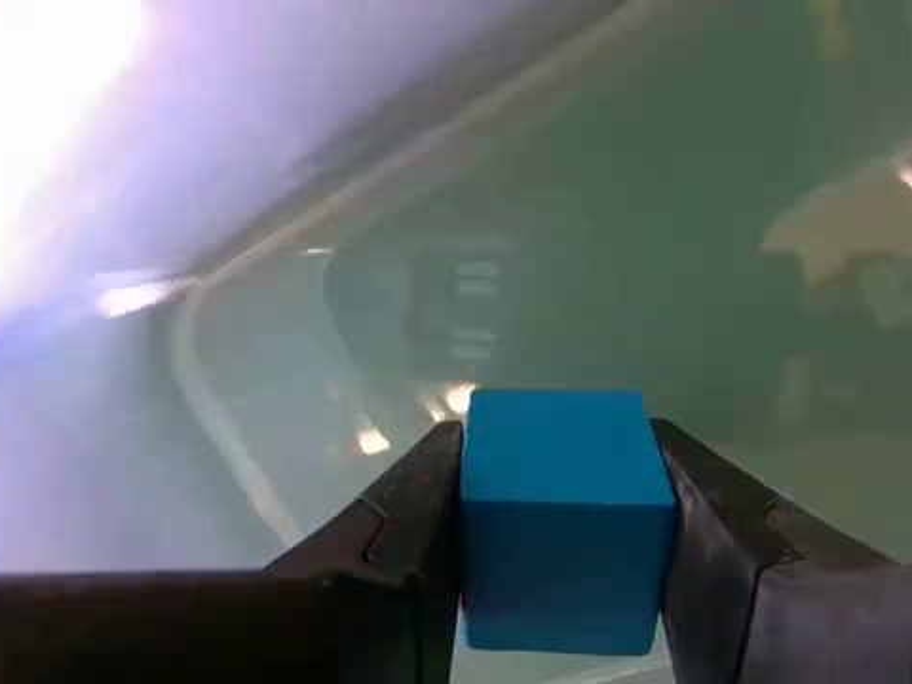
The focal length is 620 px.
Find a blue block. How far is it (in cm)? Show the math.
Pixel: (567, 512)
Edge pixels: (462, 522), (673, 522)
Size in the image = 673 - 462 = 211 px
Actual size ≈ 2.8 cm
Depth = focal length * actual size / size in the image = 620 * 2.8 / 211 = 8.2 cm
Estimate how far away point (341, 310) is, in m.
0.12
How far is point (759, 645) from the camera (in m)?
0.06
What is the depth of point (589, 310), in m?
0.11
